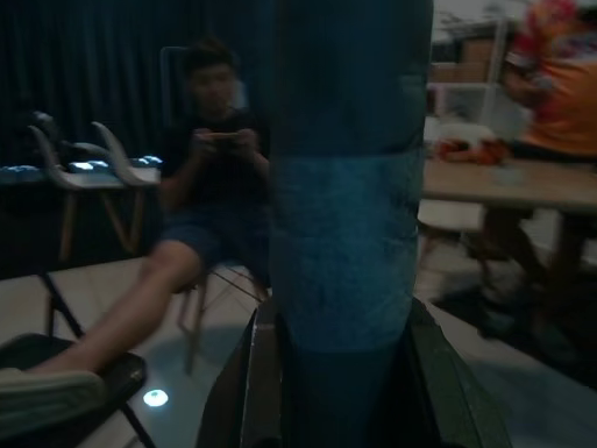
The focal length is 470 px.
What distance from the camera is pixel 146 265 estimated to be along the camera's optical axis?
46.05 inches

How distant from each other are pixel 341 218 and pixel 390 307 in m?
0.019

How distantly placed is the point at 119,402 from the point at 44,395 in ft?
0.497

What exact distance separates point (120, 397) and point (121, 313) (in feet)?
0.589

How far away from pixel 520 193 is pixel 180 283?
0.823 meters

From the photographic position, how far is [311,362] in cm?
7.7

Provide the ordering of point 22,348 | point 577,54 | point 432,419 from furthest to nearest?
point 577,54
point 22,348
point 432,419

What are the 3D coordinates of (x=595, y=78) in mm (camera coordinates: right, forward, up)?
(853, 1352, 418)

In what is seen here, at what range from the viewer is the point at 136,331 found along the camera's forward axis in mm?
1018

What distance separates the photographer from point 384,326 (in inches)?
3.07

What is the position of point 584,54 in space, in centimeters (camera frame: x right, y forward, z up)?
(82.8, 136.0, 49.2)

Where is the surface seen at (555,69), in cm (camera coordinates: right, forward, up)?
(77.5, 141.5, 46.7)

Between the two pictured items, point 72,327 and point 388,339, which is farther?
point 72,327

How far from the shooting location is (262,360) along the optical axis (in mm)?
76

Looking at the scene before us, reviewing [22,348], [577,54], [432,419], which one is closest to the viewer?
[432,419]

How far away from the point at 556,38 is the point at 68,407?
5.148 feet

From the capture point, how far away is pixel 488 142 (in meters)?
1.346

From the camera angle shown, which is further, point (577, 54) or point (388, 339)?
point (577, 54)

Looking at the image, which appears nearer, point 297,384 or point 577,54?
point 297,384

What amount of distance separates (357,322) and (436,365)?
1.5cm

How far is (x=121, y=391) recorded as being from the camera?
908 millimetres

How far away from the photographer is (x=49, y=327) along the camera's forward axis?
1.090 m

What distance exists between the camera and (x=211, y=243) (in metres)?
1.337
